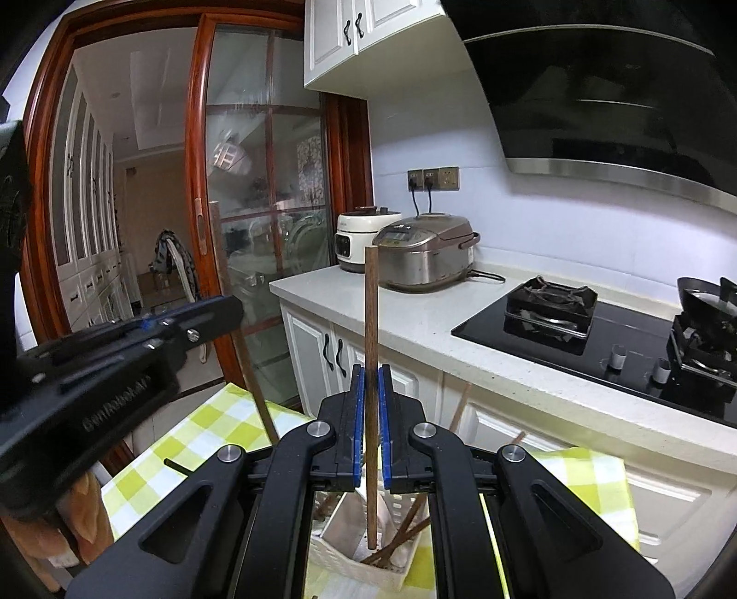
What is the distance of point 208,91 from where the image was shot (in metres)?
0.78

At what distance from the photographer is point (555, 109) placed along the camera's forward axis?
1.623ft

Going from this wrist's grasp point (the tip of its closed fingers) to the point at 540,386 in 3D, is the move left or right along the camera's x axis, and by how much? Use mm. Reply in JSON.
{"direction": "right", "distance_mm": 266}

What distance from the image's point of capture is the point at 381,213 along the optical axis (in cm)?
113.3

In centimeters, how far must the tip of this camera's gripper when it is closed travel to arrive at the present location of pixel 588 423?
40.2

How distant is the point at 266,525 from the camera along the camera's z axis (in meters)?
0.04

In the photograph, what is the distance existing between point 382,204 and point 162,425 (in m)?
1.83

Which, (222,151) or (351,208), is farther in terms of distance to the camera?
(351,208)

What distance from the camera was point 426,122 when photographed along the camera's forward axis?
99.9cm

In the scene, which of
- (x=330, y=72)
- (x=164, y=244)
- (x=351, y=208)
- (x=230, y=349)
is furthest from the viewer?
(x=164, y=244)

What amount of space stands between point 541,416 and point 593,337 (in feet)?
0.79

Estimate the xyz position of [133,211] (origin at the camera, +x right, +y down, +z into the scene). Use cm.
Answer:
(-400.3, -157.0, 336.4)

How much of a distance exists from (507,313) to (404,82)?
104.3 cm

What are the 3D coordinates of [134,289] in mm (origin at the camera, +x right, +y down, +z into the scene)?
(-3841, -253, 3447)

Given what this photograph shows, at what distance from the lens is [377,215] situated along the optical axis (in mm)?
1034

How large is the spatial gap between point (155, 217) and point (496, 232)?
5163mm

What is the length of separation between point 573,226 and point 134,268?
5.47 meters

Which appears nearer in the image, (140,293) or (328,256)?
(328,256)

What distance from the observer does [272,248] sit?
122.6cm

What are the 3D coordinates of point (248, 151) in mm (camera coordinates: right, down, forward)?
(-524, -657, 1012)

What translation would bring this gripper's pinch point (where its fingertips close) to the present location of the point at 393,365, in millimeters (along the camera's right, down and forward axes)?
(53, 110, 546)

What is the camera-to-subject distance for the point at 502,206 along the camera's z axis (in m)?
0.89

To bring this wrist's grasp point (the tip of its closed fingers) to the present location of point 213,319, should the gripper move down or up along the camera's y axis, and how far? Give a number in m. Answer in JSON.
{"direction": "up", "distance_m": 0.029}

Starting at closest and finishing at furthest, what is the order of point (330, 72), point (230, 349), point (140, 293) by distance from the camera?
1. point (330, 72)
2. point (230, 349)
3. point (140, 293)

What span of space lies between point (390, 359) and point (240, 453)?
24.41 inches

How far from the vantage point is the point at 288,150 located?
114.2cm

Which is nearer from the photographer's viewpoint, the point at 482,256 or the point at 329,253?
the point at 482,256
